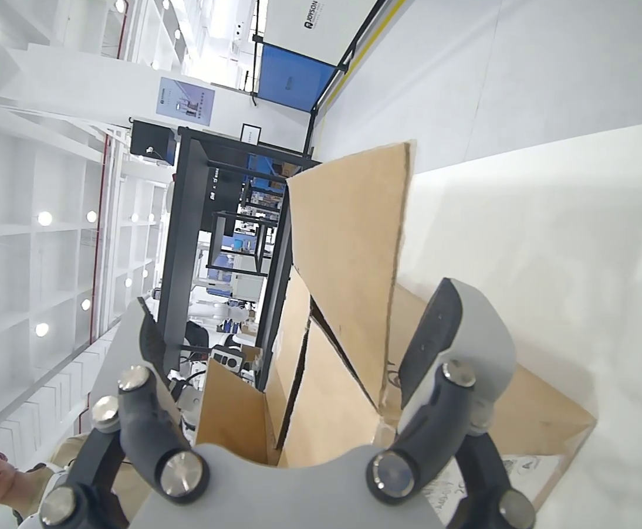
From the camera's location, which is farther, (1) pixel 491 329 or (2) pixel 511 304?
(2) pixel 511 304

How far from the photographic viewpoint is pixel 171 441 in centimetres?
6.0

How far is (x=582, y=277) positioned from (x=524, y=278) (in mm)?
44

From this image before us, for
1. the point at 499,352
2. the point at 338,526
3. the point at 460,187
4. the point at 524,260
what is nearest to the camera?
the point at 338,526

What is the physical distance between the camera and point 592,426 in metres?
0.169

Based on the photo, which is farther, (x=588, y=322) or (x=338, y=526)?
(x=588, y=322)

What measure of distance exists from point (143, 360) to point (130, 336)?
0.013 meters

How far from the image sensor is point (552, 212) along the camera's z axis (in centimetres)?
22.8

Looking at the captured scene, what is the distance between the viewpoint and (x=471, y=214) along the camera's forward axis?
1.028 feet

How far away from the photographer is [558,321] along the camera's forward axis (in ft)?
0.681

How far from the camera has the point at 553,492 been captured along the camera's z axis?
179mm

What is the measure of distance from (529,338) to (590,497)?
10.4 centimetres

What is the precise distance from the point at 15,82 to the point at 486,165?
4687 mm

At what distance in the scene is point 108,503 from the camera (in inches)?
2.36

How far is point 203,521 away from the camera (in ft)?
0.162

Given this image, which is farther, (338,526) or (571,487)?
(571,487)

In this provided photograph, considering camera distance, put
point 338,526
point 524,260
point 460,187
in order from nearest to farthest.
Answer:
point 338,526, point 524,260, point 460,187

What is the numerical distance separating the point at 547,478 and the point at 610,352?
89 mm

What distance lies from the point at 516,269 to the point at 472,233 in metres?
0.070

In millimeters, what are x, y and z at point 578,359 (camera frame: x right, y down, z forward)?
(172, 64, 189)

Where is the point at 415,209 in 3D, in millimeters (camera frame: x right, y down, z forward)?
(139, -78, 428)

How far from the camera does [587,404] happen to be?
0.585 feet

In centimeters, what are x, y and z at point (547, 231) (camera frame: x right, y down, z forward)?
(18.0, -2.4, 22.9)
